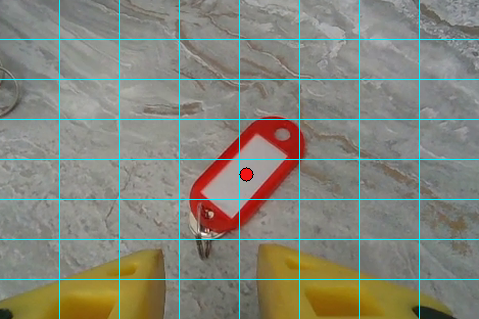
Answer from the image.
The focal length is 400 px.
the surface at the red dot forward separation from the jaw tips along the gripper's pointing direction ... 1.8 inches
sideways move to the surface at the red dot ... 0.5 inches right
